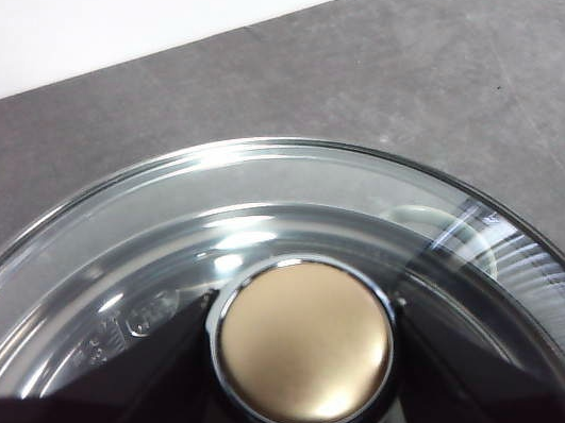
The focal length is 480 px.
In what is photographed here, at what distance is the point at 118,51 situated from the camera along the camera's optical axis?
59.4 centimetres

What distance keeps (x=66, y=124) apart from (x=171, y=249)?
40.6 centimetres

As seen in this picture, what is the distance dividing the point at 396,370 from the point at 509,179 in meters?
0.429

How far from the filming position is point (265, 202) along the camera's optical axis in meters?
0.182

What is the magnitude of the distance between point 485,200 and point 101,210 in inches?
5.54

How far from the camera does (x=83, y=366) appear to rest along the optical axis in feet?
0.508

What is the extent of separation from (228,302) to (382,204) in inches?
3.57

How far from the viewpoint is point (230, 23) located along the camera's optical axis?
662mm

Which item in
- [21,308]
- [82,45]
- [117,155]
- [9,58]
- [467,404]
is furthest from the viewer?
[82,45]

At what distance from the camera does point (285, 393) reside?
9.4 cm

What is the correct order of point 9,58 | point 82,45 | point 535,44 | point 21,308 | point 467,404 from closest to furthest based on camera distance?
point 467,404 → point 21,308 → point 9,58 → point 82,45 → point 535,44

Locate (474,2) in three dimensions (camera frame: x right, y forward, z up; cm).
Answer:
(29.7, 73.8, 32.5)

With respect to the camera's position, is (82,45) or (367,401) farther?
(82,45)

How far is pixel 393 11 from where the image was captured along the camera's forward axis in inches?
28.00

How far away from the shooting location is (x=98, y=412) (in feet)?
0.247

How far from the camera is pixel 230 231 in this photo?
0.581ft

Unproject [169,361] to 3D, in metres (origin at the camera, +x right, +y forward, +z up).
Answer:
(-0.022, 0.097, -0.030)

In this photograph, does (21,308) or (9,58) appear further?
(9,58)

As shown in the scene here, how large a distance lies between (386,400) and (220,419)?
1.38 inches

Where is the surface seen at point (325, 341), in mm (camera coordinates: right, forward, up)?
(9, 100, -27)

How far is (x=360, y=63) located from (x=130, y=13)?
0.283 metres

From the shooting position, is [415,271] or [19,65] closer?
[415,271]

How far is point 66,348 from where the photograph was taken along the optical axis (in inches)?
6.14
